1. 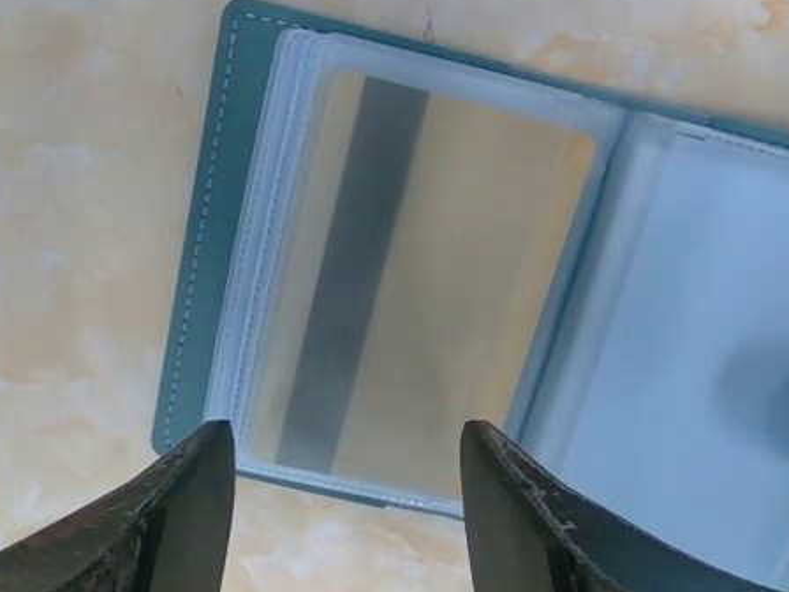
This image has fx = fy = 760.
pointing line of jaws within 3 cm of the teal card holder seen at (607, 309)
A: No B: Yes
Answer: A: No
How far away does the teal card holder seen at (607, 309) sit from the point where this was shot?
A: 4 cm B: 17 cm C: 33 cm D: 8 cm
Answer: B: 17 cm
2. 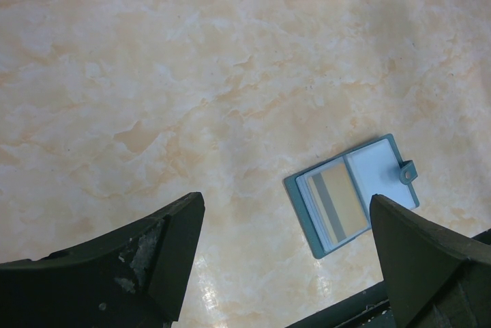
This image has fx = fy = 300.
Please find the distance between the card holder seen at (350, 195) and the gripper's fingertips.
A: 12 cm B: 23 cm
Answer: B: 23 cm
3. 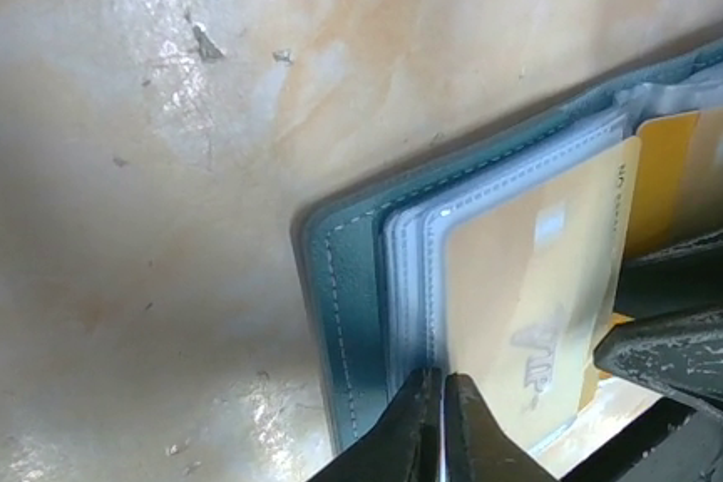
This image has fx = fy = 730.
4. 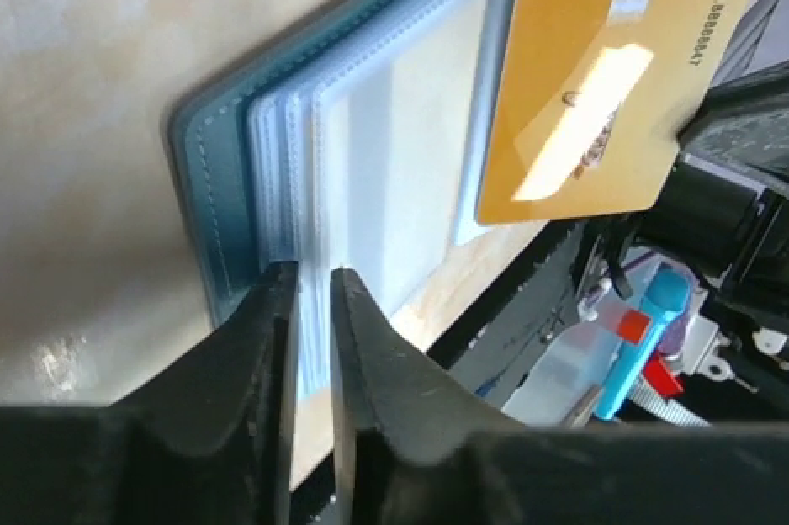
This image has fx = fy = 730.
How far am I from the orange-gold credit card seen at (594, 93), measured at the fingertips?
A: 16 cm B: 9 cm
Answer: B: 9 cm
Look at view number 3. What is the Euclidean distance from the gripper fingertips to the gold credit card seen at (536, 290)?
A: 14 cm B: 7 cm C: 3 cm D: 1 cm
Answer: C: 3 cm
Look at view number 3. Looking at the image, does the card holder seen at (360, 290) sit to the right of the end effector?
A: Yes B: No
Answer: B: No
